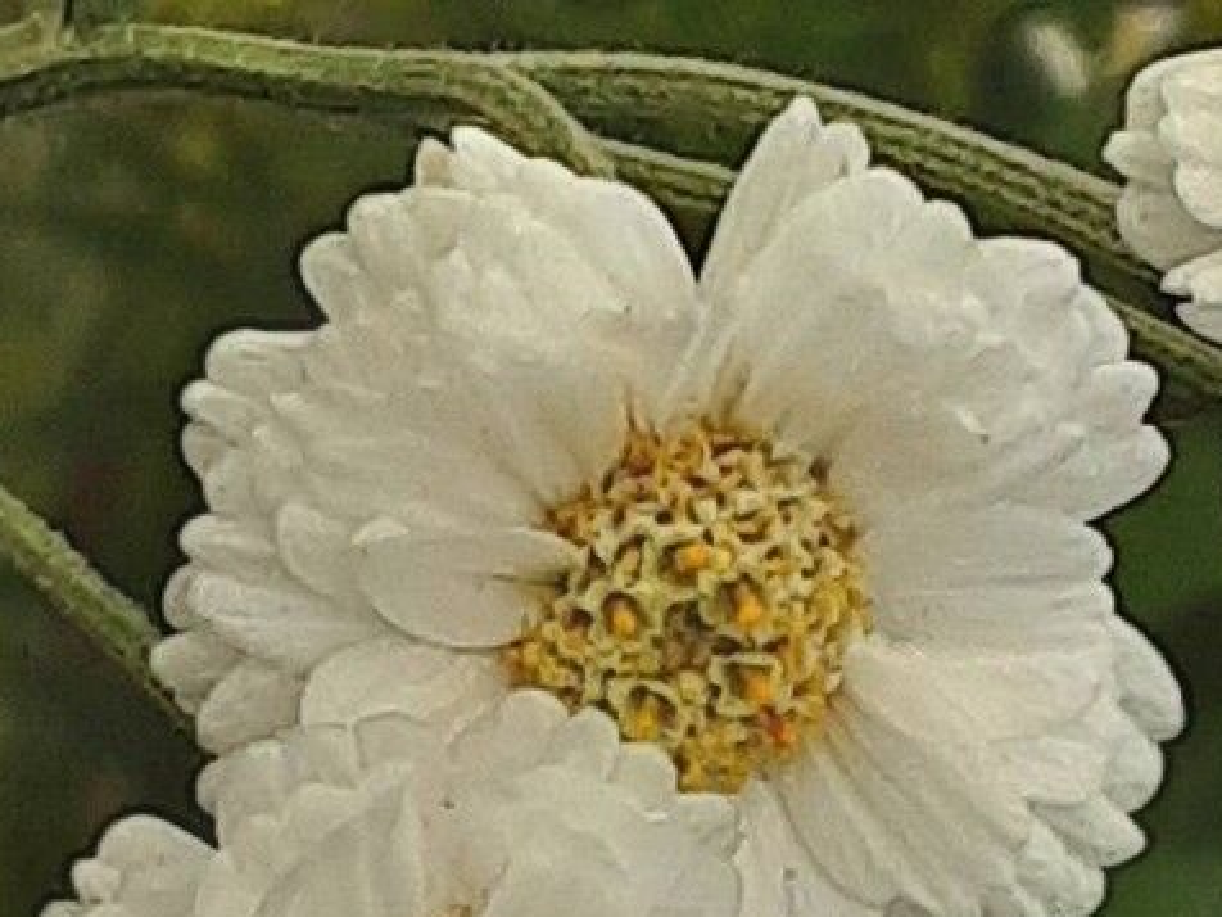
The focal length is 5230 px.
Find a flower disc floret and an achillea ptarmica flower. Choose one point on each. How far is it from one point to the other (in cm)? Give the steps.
Flower disc floret: pixel (702, 602), depth ≈ 8.0 cm
Achillea ptarmica flower: pixel (712, 525), depth ≈ 8.0 cm
Offset across the image ≈ 0.1 cm
Depth offset = 8.0 − 8.0 = 0.0 cm
Total distance = √(offset across the image² + depth offset²) = √(0.1² + 0.0²) = 0.1 cm
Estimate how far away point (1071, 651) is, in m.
0.081
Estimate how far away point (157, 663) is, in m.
0.081
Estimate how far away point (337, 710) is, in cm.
7.9
